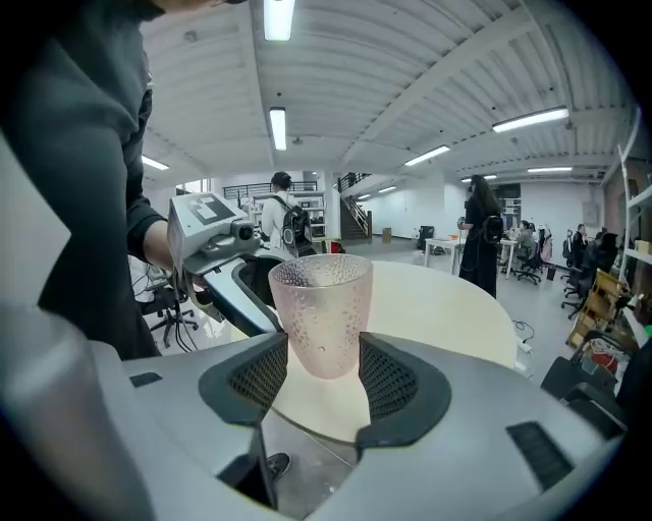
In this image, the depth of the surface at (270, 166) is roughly 3.982 m.
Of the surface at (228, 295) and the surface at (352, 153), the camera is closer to the surface at (228, 295).
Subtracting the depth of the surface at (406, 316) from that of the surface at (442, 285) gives 0.199 m.
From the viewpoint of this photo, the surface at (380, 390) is 0.079 m away.
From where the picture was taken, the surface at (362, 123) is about 2.389 m away.
